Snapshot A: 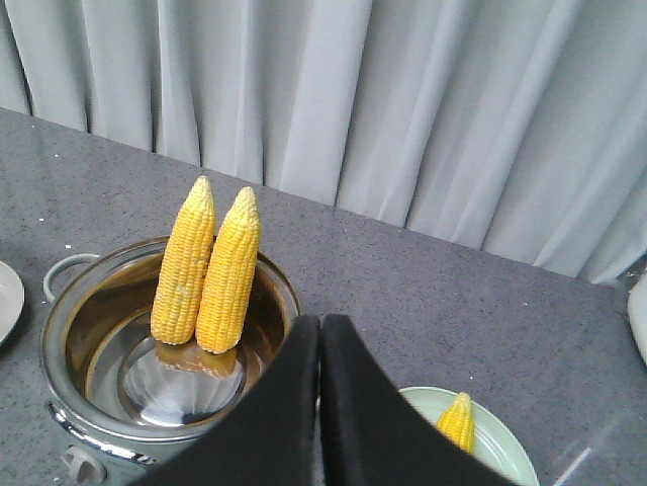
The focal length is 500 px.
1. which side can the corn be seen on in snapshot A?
Left
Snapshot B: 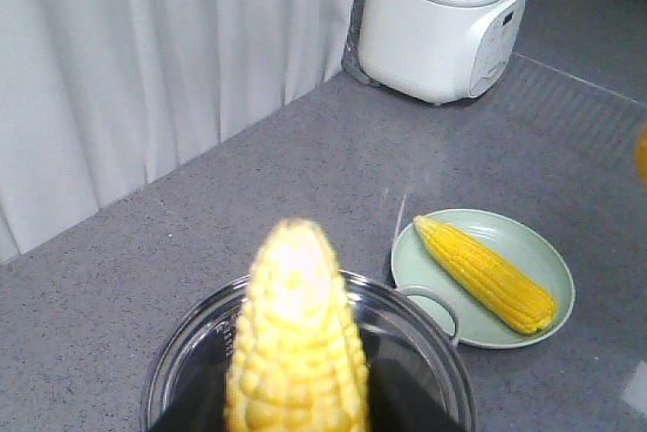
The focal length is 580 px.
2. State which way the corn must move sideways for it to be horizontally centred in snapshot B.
Left
